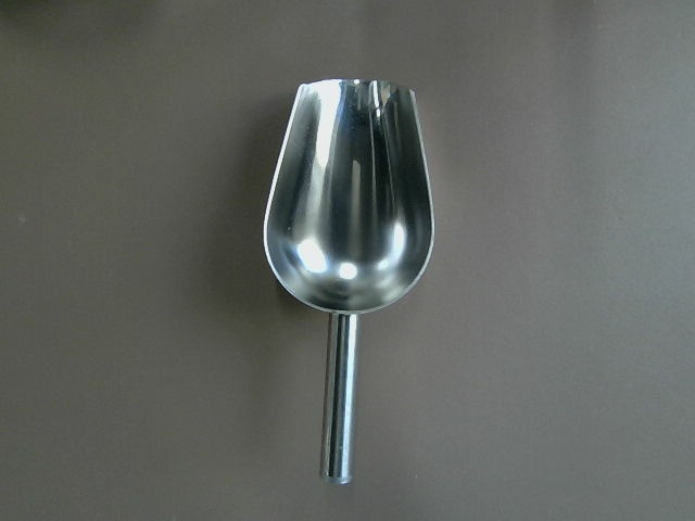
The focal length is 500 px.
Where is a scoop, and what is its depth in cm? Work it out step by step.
Location: (333, 254)
Edge pixels: (279, 281), (416, 281)
Size in pixels = 416 - 279 = 137 px
Physical size ≈ 8.0 cm
Depth = focal length × physical size / size in pixels = 500 × 8.0 / 137 = 29.2 cm
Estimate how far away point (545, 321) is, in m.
0.320
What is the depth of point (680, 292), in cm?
31.2
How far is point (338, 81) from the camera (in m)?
0.305
